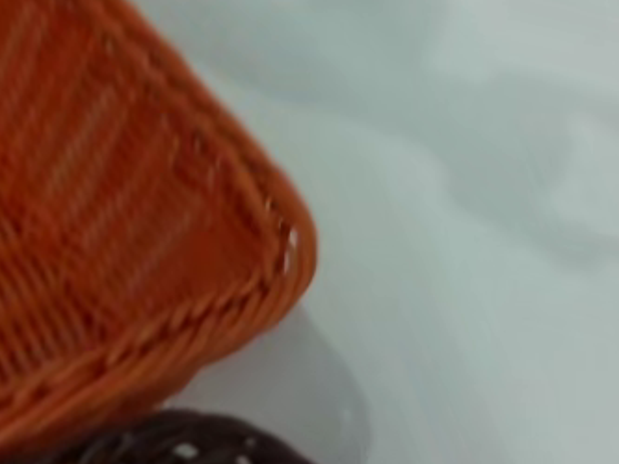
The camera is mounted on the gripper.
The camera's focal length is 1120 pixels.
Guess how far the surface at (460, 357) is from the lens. Roughly 391 millimetres from the viewpoint.
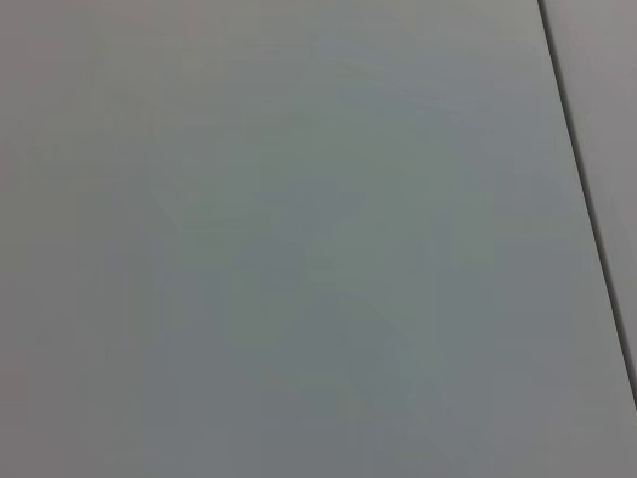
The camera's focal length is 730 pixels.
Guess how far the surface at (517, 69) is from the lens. Roughly 381 millimetres from the viewpoint.
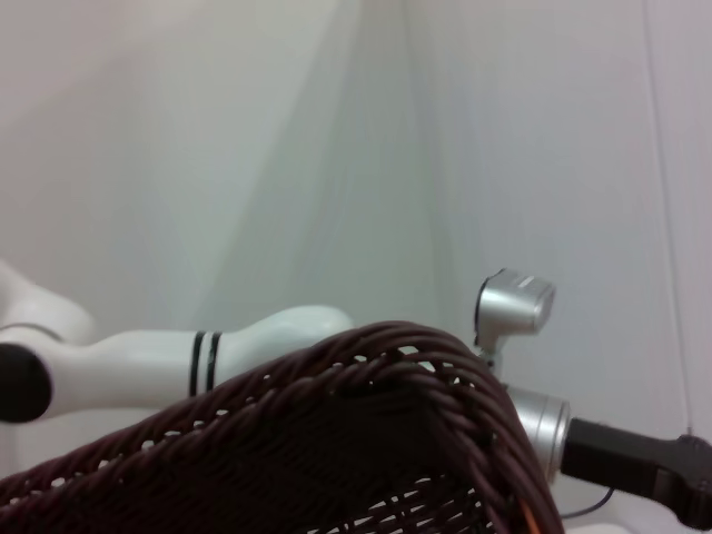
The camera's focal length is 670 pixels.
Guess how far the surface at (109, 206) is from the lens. Roughly 940 millimetres from the viewpoint.
